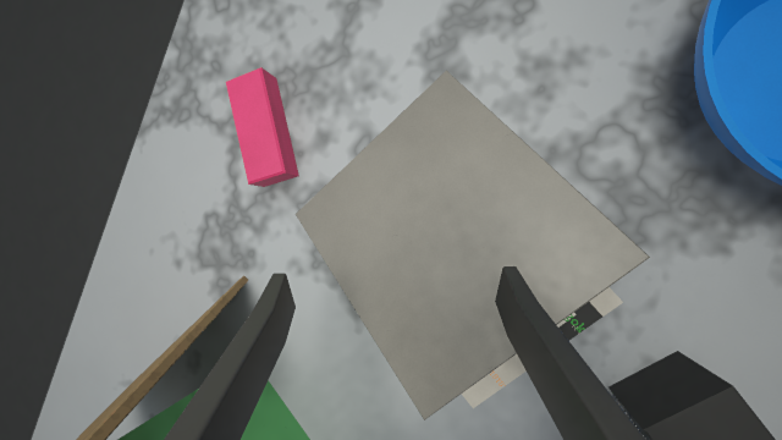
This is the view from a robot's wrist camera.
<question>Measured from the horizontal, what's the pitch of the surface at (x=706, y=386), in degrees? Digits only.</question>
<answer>90</answer>
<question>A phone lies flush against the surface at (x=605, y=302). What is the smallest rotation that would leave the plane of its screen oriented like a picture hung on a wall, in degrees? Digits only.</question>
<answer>90</answer>
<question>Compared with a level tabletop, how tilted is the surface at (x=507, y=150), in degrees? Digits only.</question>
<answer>13</answer>
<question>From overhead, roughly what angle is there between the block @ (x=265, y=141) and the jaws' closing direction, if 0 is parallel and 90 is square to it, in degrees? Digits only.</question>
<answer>78</answer>
